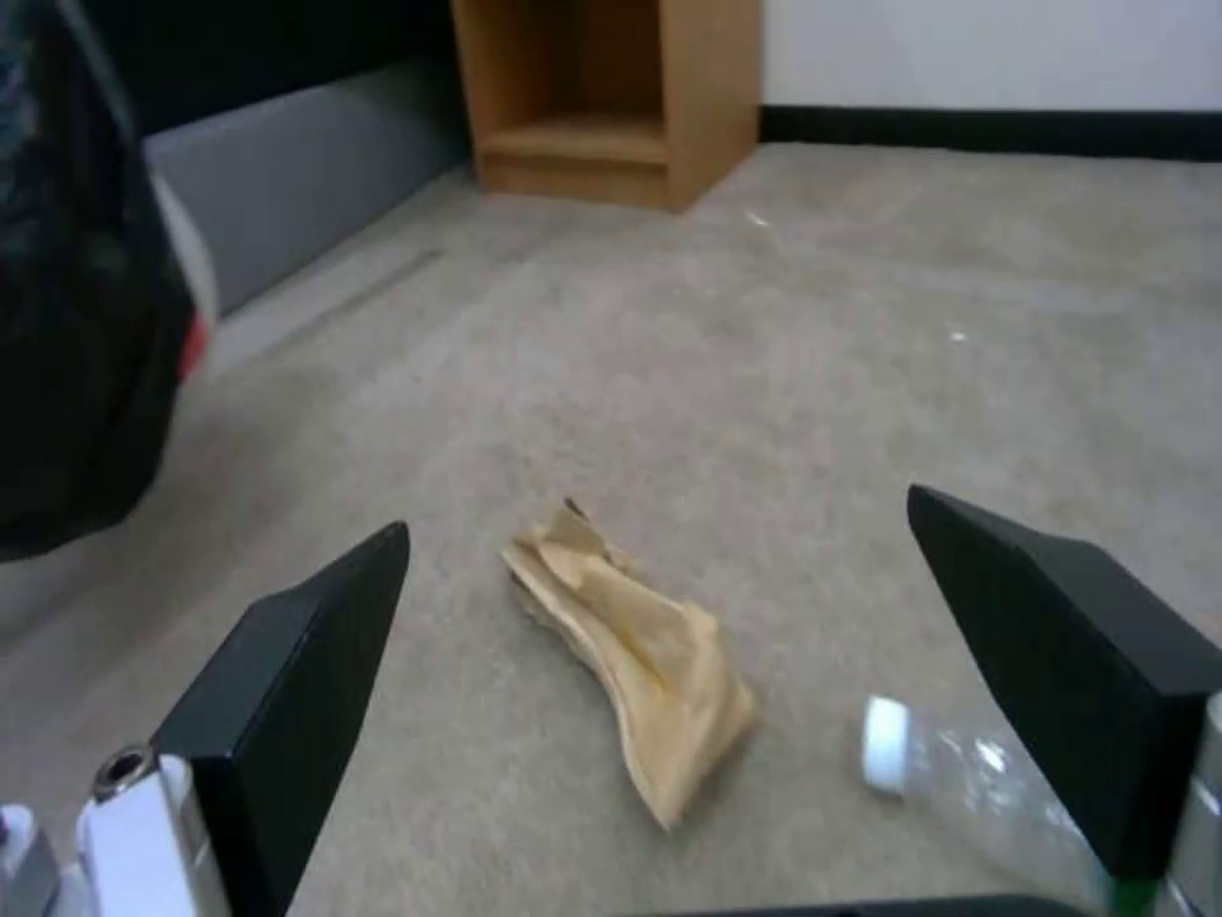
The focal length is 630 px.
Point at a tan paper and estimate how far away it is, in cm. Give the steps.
Pixel: (656, 651)
Opposite edges: (599, 677), (704, 612)
Size in pixels = √((704 - 599)² + (677 - 612)²) = 123 px
Real size ≈ 6.7 cm
Distance = focal length × real size / size in pixels = 630 × 6.7 / 123 = 34.3 cm
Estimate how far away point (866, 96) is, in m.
1.013
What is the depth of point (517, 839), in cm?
31.3
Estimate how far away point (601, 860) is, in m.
0.301
